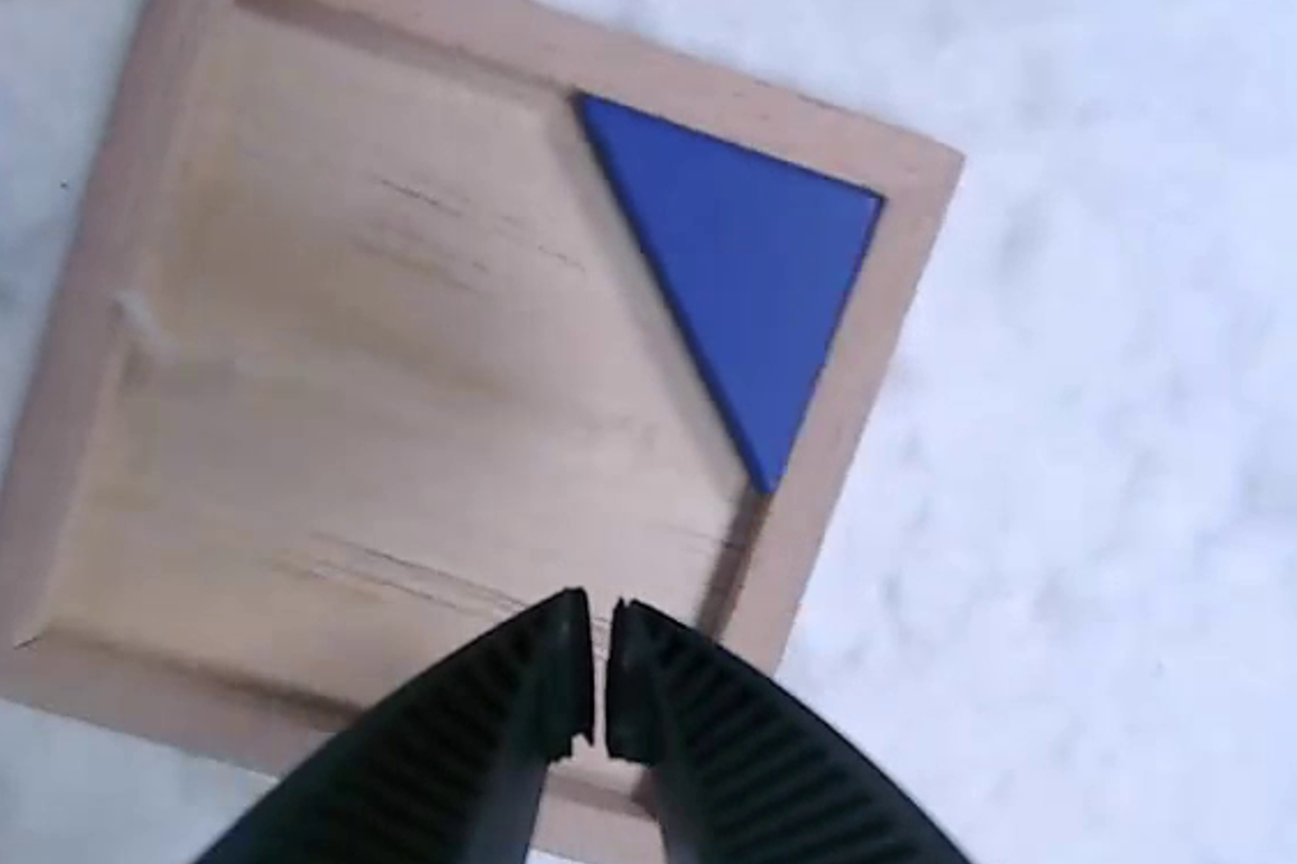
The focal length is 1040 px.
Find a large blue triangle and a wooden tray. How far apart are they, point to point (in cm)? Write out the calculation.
Large blue triangle: pixel (756, 238), depth ≈ 15.3 cm
Wooden tray: pixel (367, 392), depth ≈ 15.9 cm
Gap across the image ≈ 6.3 cm
Depth gap = 15.9 - 15.3 = 0.6 cm
Straight-line distance = √(gap across the image² + depth gap²) = √(6.3² + 0.6²) = 6.3 cm
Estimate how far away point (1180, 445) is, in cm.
16.2
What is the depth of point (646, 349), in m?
0.16
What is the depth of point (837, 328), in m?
0.15
